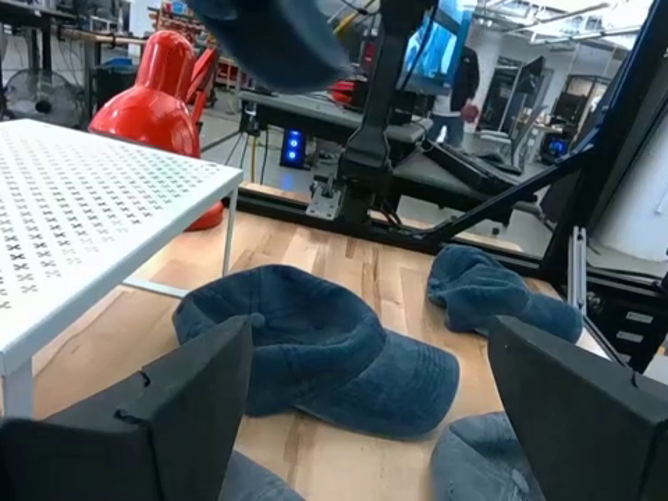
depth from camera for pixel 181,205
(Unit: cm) 31.3 cm.
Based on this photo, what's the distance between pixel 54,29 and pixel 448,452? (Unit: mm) approx 4163 mm
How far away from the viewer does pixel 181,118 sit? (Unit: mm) I'd estimate 547 mm.
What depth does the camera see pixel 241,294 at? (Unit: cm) I'd say 46.2 cm.
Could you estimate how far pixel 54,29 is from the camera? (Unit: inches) Approximately 132.7 in.
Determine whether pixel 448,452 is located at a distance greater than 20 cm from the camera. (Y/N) Y
